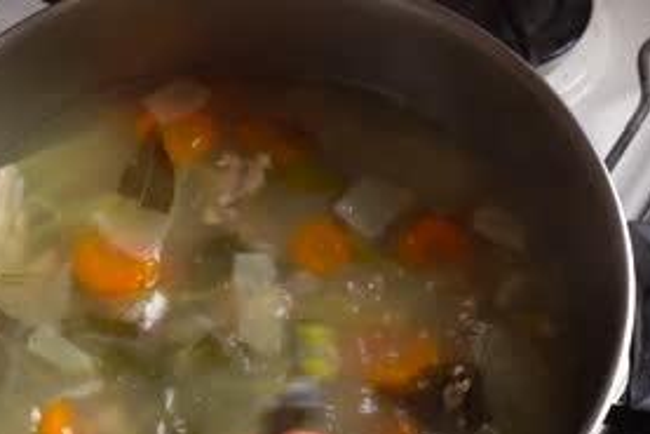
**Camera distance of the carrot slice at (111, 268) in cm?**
82.8 cm

